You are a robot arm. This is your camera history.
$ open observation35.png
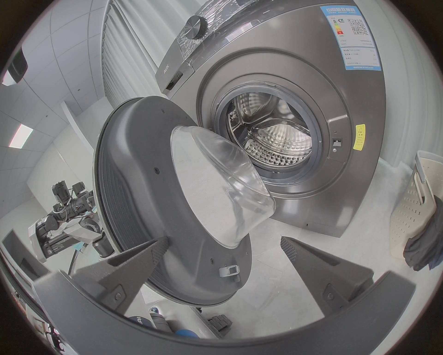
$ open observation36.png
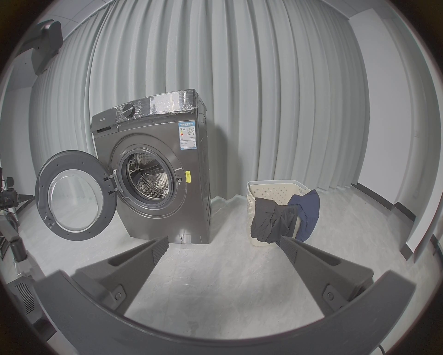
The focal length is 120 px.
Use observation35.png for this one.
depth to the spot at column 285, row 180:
35.3 cm
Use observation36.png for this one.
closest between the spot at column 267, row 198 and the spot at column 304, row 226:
the spot at column 304, row 226
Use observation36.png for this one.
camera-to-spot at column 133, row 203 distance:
58.2 cm
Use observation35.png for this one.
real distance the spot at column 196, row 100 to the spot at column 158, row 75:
19.9 cm
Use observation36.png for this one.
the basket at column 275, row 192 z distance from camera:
80.0 cm
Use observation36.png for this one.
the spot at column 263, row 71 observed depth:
79.7 cm
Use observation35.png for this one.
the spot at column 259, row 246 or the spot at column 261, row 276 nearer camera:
the spot at column 261, row 276
